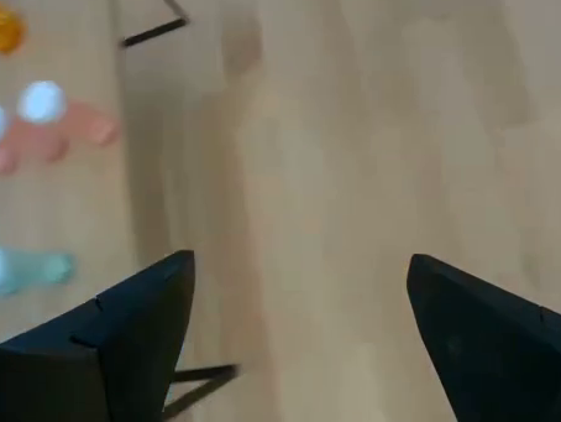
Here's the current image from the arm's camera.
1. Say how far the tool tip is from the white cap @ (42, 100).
Roughly 21.7 cm
